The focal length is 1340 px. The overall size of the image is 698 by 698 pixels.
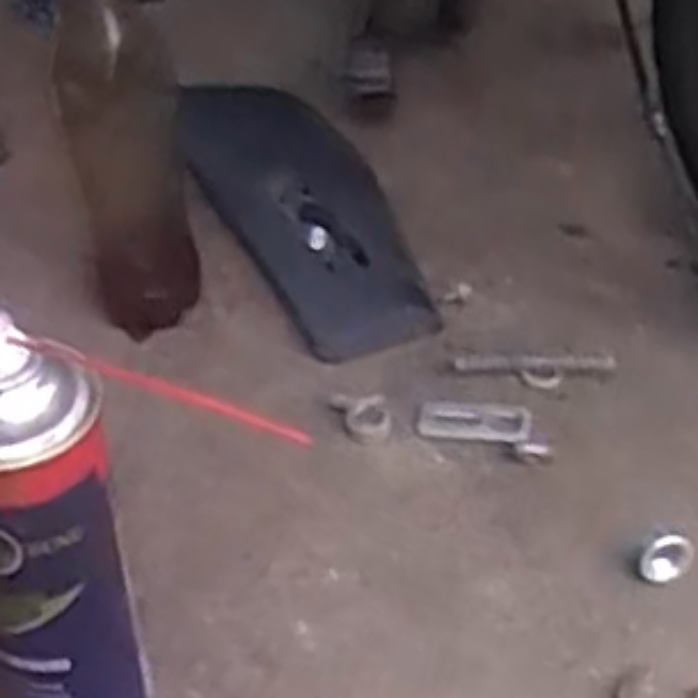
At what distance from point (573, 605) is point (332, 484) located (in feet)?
0.496

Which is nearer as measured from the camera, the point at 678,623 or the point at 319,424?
the point at 678,623

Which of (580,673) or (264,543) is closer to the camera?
(580,673)

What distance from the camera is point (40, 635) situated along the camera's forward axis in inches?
21.30

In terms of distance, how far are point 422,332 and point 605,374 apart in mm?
114

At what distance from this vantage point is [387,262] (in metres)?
0.855

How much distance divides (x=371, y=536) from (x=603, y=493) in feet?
0.414

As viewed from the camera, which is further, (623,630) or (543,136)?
(543,136)

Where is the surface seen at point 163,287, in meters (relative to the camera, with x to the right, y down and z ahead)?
(-0.114, -0.038, 0.825)

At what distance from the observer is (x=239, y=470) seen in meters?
0.743

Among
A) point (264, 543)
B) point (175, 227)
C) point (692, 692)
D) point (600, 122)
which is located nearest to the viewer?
point (692, 692)

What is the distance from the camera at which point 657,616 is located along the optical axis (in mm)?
643

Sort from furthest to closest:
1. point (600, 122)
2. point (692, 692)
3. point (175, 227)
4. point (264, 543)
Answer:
point (600, 122), point (175, 227), point (264, 543), point (692, 692)

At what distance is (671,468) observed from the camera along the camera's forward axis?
72.4 cm

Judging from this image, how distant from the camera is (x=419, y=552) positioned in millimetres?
689

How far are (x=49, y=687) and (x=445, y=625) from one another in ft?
0.639

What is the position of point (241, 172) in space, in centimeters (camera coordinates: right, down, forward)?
(-7.6, -12.5, 95.5)

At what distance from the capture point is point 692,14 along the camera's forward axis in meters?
0.849

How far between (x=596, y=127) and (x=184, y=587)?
1.629 ft

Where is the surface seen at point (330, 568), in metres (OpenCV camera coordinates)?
(-0.009, 0.113, 0.686)

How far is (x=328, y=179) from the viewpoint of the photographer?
2.970 feet

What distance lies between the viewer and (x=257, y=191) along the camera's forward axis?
0.934 metres
